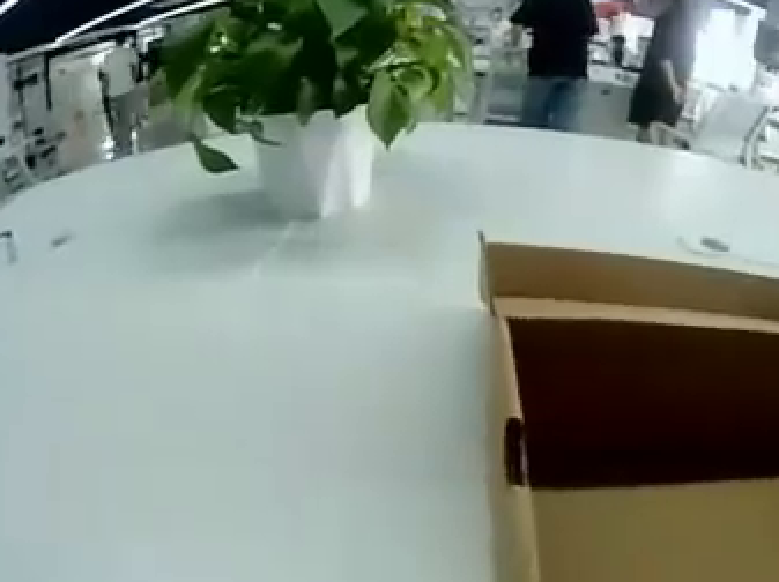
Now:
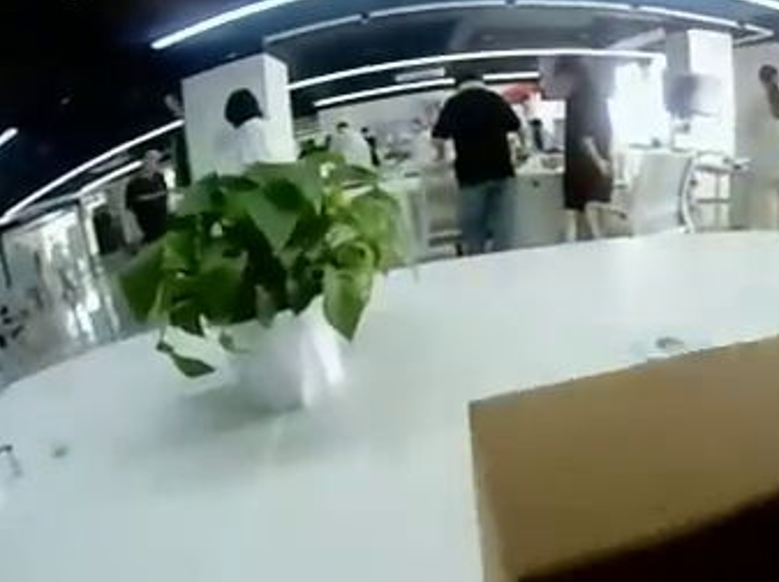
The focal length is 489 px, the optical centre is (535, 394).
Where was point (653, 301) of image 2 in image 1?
[703, 208]
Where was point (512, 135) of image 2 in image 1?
[592, 38]
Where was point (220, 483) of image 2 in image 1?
[212, 276]
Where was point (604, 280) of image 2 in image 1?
[655, 179]
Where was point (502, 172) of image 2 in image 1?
[575, 71]
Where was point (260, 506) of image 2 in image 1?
[246, 300]
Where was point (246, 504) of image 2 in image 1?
[233, 297]
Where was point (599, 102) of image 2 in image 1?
[688, 31]
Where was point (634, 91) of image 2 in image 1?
[725, 35]
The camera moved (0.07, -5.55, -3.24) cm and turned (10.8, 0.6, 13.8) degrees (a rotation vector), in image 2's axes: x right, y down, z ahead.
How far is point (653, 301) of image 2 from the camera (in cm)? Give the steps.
Same point in image 1: (703, 208)
Lens distortion: too large to triangulate
Estimated depth ≈ 75.9 cm
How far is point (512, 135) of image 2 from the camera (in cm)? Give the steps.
Same point in image 1: (592, 38)
Lens distortion: too large to triangulate
Estimated depth ≈ 259.3 cm
